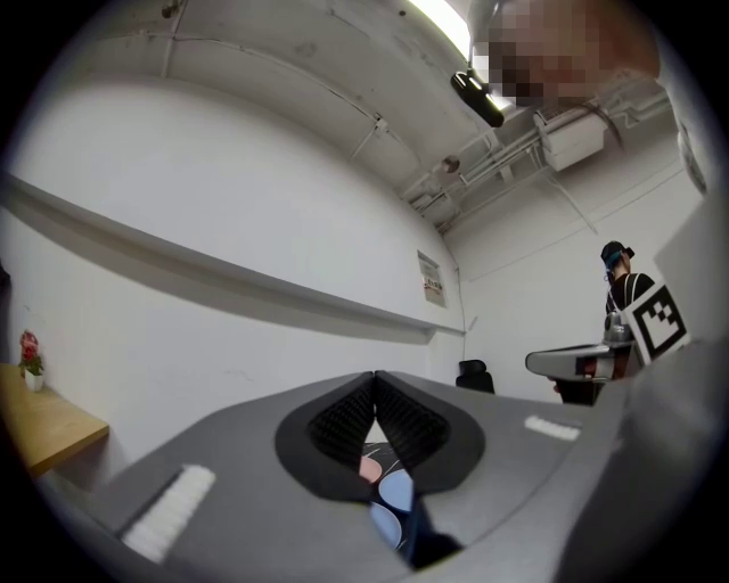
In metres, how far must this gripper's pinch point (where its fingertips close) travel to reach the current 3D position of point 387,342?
1.11

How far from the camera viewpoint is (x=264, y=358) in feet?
2.11

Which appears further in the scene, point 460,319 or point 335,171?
point 460,319

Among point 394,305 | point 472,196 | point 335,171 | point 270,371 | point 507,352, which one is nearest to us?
point 270,371

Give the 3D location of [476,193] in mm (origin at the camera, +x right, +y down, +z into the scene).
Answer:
(1596, -1389, 2059)

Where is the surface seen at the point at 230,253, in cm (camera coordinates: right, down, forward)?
(-53.5, -13.4, 55.4)

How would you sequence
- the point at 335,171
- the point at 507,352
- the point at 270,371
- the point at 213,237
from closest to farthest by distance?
the point at 213,237
the point at 270,371
the point at 335,171
the point at 507,352

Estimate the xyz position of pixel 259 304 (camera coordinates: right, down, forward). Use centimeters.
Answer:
(-50.0, 7.9, 70.7)

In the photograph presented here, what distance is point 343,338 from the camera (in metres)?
0.94

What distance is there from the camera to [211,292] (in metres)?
0.58

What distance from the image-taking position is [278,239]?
0.72 m

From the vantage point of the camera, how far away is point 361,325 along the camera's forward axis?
3.494ft

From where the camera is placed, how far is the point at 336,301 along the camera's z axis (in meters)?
0.89

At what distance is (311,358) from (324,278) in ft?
1.31

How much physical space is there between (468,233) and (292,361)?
8.270ft

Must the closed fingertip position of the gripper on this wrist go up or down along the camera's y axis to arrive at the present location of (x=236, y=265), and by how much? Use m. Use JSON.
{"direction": "up", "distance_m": 0.138}

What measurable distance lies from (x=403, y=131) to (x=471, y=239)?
1590 mm

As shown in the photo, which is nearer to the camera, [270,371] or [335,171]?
[270,371]

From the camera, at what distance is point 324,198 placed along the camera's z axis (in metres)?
1.02

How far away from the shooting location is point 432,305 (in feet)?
4.69

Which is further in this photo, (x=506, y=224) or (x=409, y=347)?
(x=506, y=224)

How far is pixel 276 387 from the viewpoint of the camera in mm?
628

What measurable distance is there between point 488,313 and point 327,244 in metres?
1.86

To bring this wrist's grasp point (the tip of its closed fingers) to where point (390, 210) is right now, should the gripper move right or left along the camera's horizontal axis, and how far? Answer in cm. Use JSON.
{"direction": "right", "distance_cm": 21.2}

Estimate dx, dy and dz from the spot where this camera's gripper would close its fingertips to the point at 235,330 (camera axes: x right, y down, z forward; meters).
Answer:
(-0.565, 0.129, 0.491)

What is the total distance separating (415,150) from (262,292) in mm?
1978

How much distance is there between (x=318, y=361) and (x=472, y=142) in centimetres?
226.2
